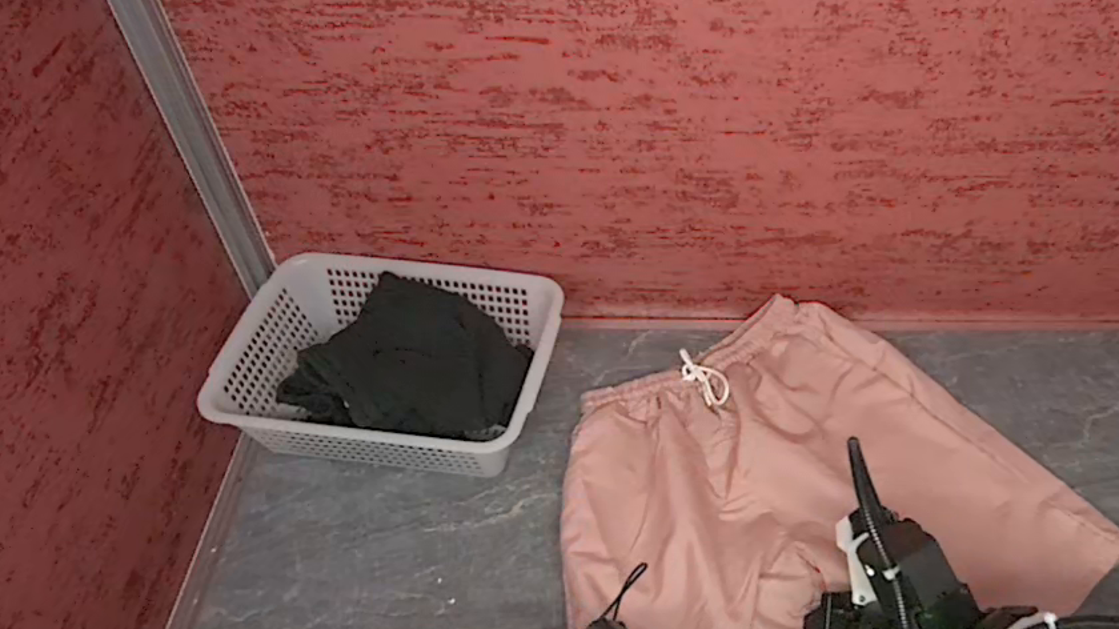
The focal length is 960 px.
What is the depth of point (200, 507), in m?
1.101
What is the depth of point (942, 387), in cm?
115.5
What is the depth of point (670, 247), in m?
1.174
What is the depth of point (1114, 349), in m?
1.219
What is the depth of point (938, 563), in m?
0.753
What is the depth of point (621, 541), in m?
1.009
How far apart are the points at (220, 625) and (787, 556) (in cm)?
57.7
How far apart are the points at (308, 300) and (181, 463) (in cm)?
24.7
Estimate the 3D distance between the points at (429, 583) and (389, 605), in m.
0.045
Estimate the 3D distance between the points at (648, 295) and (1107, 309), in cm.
60.5
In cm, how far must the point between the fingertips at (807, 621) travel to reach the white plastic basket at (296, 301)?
71.4
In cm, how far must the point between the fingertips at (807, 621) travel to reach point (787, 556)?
7.0
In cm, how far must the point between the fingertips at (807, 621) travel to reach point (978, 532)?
21.8
